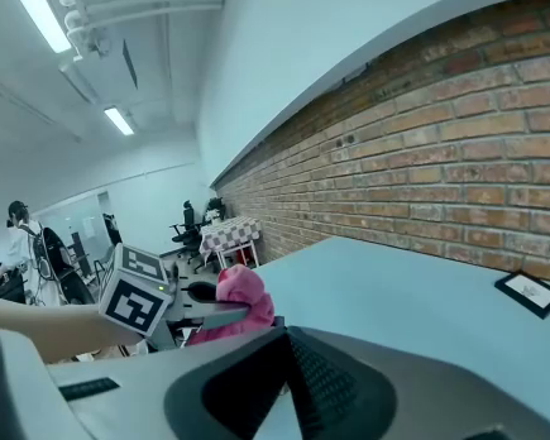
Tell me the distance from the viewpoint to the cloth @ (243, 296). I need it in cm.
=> Roughly 25.6 cm.
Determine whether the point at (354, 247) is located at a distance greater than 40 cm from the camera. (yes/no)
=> yes
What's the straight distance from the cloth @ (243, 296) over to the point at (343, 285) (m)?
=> ~0.375 m
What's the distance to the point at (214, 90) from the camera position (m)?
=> Close to 1.912 m.
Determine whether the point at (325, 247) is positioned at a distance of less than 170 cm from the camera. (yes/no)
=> yes
